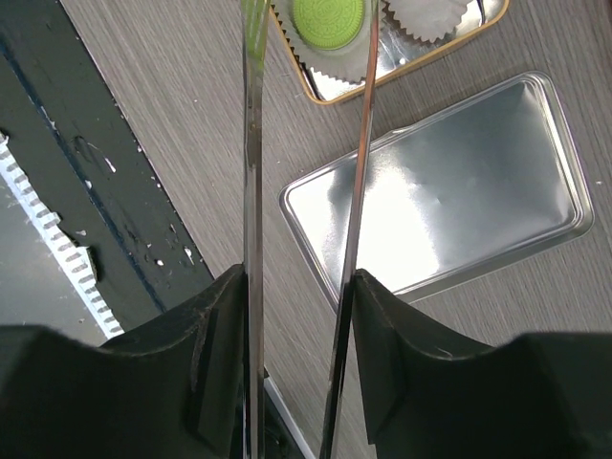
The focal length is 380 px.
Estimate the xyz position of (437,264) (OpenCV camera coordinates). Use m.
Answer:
(0.099, 0.027, 0.284)

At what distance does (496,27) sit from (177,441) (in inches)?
10.81

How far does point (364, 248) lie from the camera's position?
289 millimetres

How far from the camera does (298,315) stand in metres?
0.314

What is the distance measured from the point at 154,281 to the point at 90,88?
0.162 metres

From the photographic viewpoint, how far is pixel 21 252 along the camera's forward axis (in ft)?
1.096

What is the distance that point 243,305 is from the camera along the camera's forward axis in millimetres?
128

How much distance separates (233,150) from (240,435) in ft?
0.792

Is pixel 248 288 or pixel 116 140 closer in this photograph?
pixel 248 288

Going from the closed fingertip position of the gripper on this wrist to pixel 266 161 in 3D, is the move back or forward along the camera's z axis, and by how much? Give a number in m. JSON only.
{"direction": "forward", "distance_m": 0.130}

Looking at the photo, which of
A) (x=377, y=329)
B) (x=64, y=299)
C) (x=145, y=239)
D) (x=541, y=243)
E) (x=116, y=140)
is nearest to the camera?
(x=377, y=329)

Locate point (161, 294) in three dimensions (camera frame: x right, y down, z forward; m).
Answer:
(-0.128, 0.057, 0.327)

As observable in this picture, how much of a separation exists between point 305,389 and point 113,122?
0.904ft

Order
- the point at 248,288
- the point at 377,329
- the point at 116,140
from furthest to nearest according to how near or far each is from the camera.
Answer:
the point at 116,140 > the point at 248,288 > the point at 377,329

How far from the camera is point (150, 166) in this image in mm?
295

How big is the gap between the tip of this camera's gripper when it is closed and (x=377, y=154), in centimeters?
14.7

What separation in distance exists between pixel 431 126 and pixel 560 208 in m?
0.108

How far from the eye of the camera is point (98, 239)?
12.51 inches

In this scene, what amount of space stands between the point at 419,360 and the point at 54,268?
368 mm

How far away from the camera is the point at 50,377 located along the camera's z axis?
0.125 ft

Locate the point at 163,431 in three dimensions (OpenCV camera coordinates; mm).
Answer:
(-25, 35, 65)

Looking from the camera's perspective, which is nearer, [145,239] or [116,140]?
[116,140]

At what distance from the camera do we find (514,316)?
0.287 meters

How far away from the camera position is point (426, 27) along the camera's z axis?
22.1cm

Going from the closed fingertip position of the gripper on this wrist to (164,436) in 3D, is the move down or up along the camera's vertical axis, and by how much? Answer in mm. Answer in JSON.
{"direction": "down", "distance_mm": 19}

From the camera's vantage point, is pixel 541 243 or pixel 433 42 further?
pixel 541 243

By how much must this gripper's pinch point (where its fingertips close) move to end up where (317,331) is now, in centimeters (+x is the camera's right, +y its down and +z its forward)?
(1.2, 6.8, 16.7)
